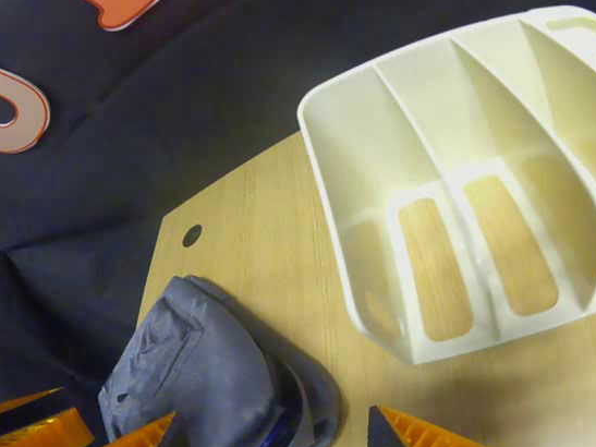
Prompt: Does the spot at (x=485, y=257) appear closer to the camera than the spot at (x=51, y=111) in this picture? Write 1 for yes and 0 for no.
Response: 1

Prompt: Please identify which of the spot at (x=365, y=277) and the spot at (x=78, y=224) is nearest the camera.
Response: spot at (x=365, y=277)

Prompt: Find the depth of the spot at (x=282, y=407). Answer in inches. Just the number.
Response: 10.6

Prompt: How far off is the spot at (x=38, y=165) from whoever took this picture? Answer in inches. Just the number.
Response: 23.0

Prompt: What depth would a depth sensor at the camera report for the spot at (x=74, y=296)? Answer in inches. Just the number.
Response: 34.7

